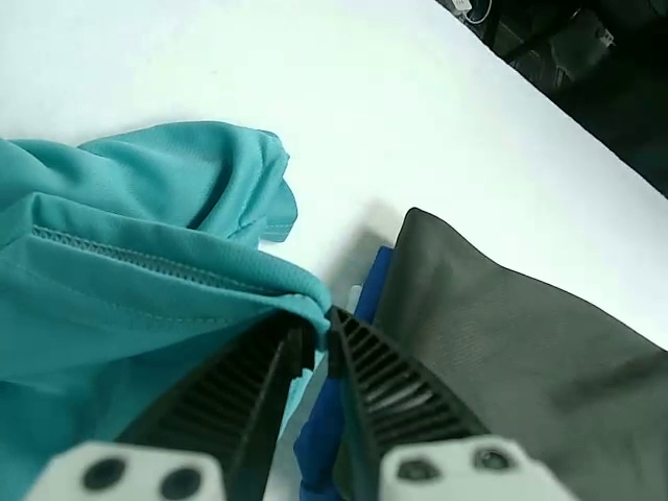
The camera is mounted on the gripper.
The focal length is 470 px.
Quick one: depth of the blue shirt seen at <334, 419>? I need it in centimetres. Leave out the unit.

17.9

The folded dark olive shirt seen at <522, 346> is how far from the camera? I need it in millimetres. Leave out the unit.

211

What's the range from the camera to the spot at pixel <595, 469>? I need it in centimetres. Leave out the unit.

20.2

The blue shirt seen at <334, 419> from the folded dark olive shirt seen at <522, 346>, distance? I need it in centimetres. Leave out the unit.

9.2

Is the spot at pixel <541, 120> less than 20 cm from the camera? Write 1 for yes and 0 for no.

0

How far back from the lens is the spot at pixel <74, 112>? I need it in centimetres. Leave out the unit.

20.1

